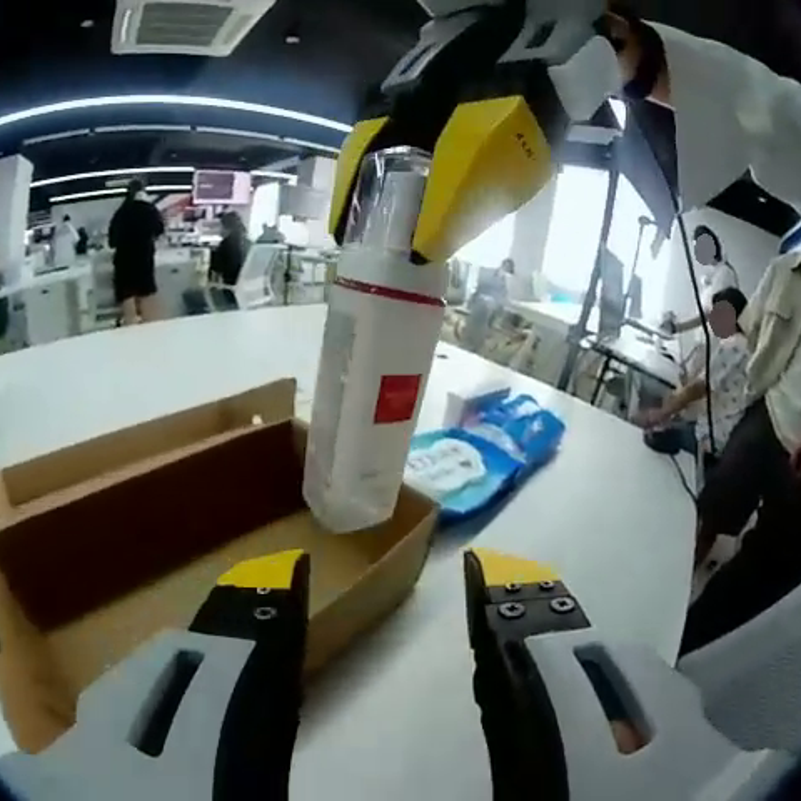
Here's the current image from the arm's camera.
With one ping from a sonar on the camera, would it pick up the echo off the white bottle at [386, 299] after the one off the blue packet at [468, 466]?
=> no
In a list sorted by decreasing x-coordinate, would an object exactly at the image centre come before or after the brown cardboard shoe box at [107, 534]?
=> before
